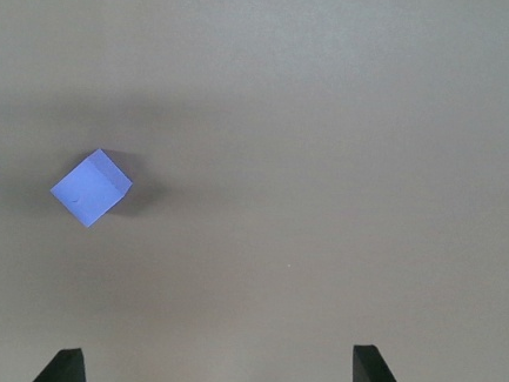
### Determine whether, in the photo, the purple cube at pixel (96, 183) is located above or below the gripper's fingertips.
The purple cube at pixel (96, 183) appears above the gripper's fingertips in the photo.

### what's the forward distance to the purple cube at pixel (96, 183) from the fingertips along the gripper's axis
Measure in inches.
About 14.2 inches.

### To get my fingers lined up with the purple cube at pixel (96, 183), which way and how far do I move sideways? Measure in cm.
Around 16.0 centimeters left.

